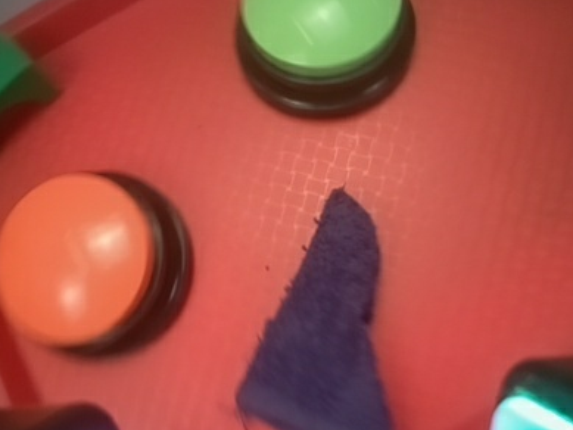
how far the surface at column 83, row 167 from the surface at column 379, row 368
Give it in cm. -> 17.4 centimetres
Is the camera more than 11 centimetres away from the surface at column 470, row 170? -> Yep
how much further back is the surface at column 83, row 167 compared to the surface at column 326, row 50
Give it in cm. -> 3.6 centimetres
